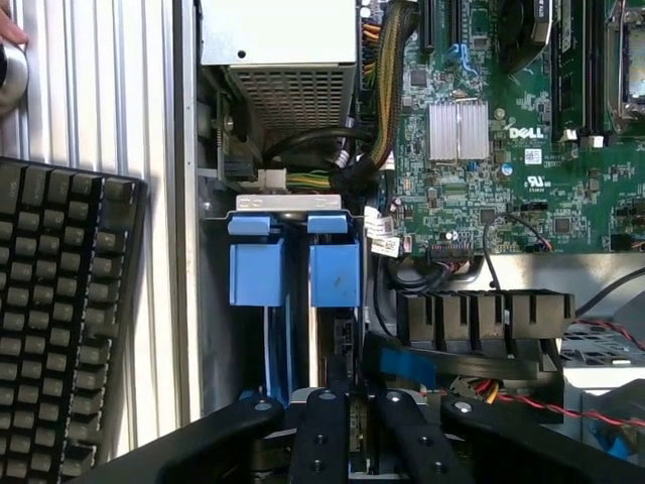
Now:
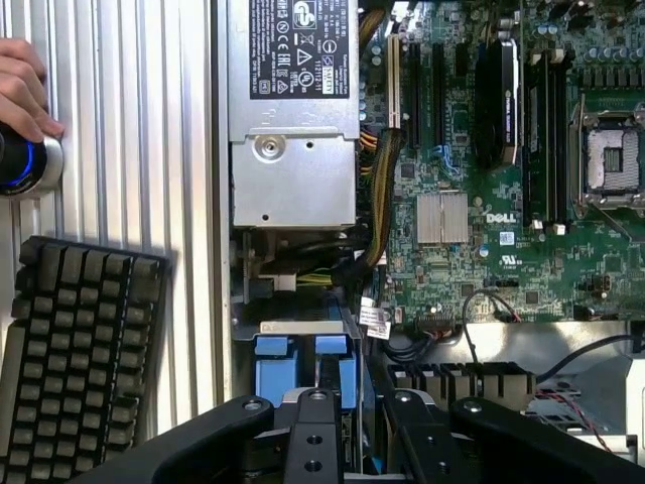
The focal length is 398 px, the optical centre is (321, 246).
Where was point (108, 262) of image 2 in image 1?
[74, 181]
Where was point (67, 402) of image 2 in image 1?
[28, 341]
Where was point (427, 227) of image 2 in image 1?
[441, 141]
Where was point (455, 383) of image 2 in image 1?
[477, 305]
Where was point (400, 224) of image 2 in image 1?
[410, 139]
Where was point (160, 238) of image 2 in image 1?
[139, 161]
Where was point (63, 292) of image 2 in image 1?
[25, 216]
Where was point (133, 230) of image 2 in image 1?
[108, 152]
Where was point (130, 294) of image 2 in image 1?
[101, 221]
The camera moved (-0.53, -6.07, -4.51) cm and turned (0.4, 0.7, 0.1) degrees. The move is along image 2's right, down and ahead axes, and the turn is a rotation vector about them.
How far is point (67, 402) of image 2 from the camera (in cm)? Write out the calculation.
Match in image 1: (28, 341)
Lens distortion: small
Corrected for the turn = (28, 341) rotated by (-0.4, -0.7, -0.1) degrees = (20, 345)
Parallax in y = 345 - 402 = -57 px
Pixels from centre = 345 - 246 = 99 px
Depth = (focal length * move down - pixels from centre * move ahead) / parallax = (398 * (-6.07) - 99 * (-4.51)) / (-57) = (-2415.86 - (-446.49)) / (-57) = -1969.37 / (-57) = 34.6 cm
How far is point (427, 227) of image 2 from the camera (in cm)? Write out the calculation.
Match in image 1: (441, 141)
Lens distortion: small
Corrected for the turn = (441, 141) rotated by (-0.4, -0.7, -0.1) degrees = (435, 144)
Parallax in y = 144 - 227 = -83 px
Pixels from centre = 144 - 246 = -102 px
Depth = (focal length * move down - pixels from centre * move ahead) / parallax = (398 * (-6.07) - (-102) * (-4.51)) / (-83) = (-2415.86 - 460.02) / (-83) = -2875.88 / (-83) = 34.6 cm
